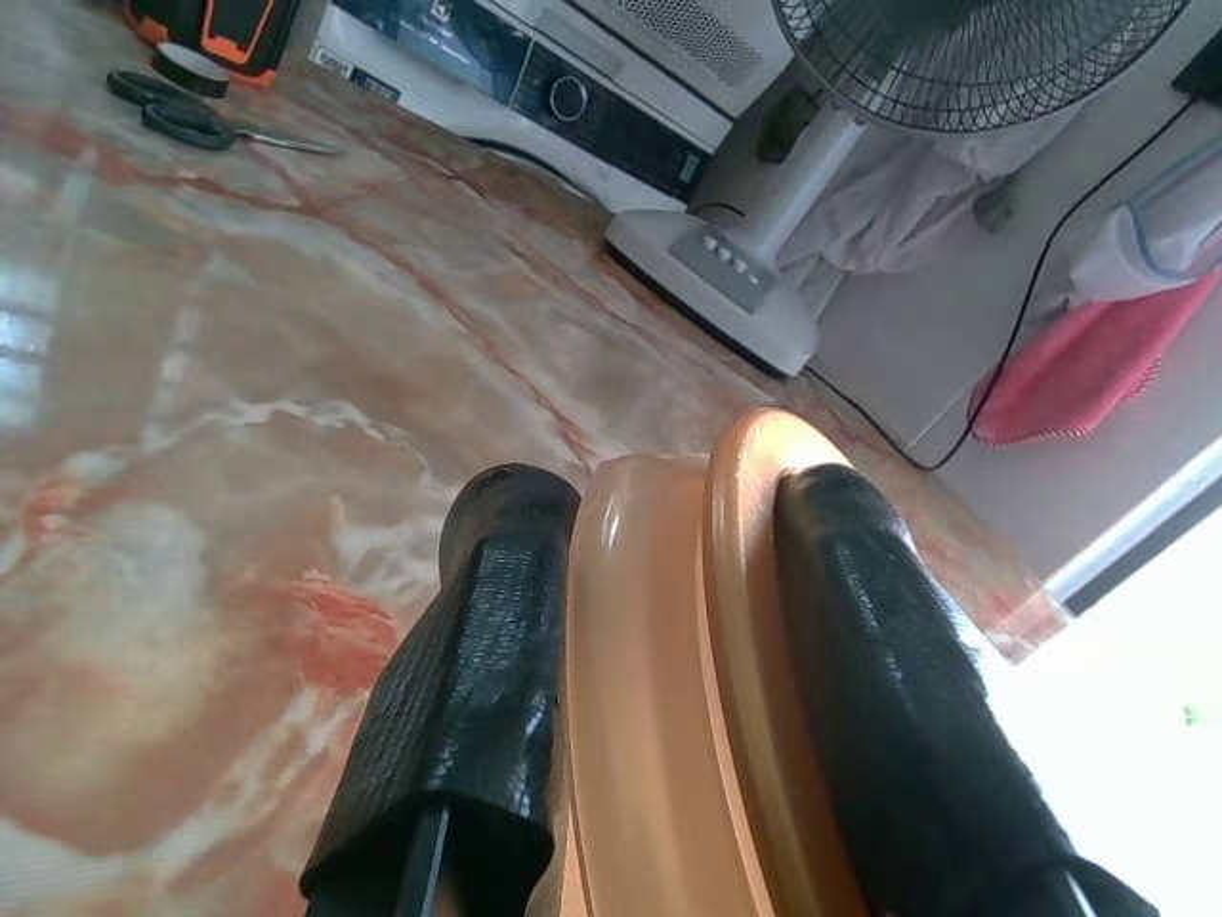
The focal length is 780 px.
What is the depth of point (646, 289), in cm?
67.6
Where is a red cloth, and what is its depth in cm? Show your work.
Location: (1096, 358)
Edge pixels: (1066, 314), (1131, 396)
Apparent span = √((1131 - 1066)² + (396 - 314)²) = 105 px
True span ≈ 9.9 cm
Distance = focal length × true span / apparent span = 780 × 9.9 / 105 = 73.5 cm
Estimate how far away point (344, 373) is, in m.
0.310
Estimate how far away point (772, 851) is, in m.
0.065
